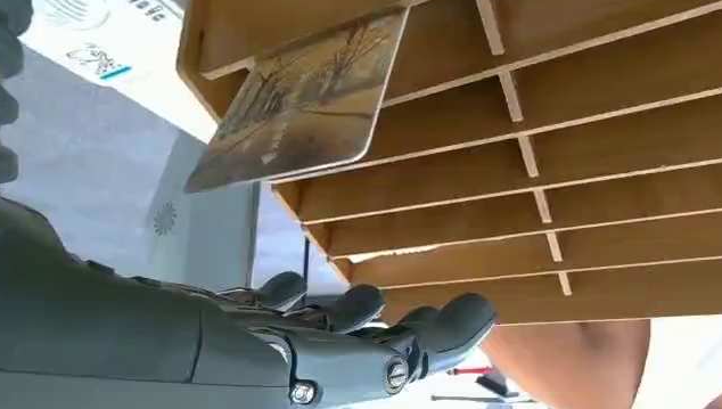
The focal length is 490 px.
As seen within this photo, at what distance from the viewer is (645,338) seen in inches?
25.49

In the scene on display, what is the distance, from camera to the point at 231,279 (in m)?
1.356

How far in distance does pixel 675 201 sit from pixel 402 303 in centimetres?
13.9

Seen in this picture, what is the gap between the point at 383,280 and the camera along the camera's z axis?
24.6cm

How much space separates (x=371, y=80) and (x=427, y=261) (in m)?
0.130

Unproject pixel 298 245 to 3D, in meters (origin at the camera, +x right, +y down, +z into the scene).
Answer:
(-0.477, 0.313, 3.775)

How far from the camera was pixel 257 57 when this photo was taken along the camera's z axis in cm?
16.2

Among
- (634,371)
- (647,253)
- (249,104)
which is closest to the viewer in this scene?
(249,104)

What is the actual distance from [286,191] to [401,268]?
7.1 centimetres

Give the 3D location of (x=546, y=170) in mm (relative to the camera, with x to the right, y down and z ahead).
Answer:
(66, -12, 178)

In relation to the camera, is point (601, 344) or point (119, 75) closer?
point (119, 75)

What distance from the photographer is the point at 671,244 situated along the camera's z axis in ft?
0.636

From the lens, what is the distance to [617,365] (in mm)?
640

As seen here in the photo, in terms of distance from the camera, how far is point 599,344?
0.649 m

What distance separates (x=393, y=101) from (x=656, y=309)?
0.149 m

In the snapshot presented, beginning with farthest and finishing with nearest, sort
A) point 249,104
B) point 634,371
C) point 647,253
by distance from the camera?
point 634,371 > point 647,253 > point 249,104

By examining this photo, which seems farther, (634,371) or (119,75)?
(634,371)

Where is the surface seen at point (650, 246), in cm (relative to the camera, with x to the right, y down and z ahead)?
(11.4, 1.7, 19.7)

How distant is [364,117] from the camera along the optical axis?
4.60 inches

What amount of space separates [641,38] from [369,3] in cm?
8.6

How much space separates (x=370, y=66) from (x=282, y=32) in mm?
44

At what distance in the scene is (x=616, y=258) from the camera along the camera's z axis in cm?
20.1
